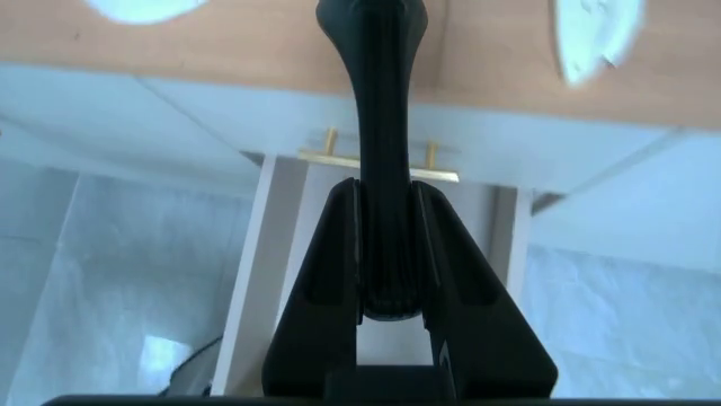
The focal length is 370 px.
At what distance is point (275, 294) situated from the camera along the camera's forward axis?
1.882 feet

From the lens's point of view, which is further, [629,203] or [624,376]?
[624,376]

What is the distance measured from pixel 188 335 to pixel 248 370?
0.601m

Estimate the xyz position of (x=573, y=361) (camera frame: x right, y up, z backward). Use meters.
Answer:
(0.492, -0.365, -0.834)

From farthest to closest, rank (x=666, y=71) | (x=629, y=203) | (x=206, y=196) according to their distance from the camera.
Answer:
(x=206, y=196)
(x=629, y=203)
(x=666, y=71)

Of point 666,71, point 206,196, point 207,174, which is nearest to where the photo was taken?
point 666,71

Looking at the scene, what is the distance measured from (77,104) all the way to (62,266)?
3.145 ft

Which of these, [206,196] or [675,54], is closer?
[675,54]

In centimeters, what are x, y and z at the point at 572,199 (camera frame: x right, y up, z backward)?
(25.2, 0.3, -43.1)

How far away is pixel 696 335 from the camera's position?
801 millimetres

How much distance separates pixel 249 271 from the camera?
18.58 inches

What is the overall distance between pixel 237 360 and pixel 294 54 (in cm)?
40.3

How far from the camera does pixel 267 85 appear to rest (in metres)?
0.236

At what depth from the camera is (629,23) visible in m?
0.208

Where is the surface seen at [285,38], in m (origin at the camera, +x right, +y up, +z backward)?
(-0.048, 0.107, -0.242)

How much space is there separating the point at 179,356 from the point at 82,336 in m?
0.320

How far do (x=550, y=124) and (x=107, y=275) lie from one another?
1.227 m

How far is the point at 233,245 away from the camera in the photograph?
1024mm

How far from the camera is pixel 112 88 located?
1.101ft

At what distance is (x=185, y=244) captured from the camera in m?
1.046

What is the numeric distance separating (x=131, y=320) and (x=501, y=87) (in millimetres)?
1183

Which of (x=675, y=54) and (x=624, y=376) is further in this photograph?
(x=624, y=376)

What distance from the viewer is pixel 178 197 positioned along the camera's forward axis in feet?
3.494
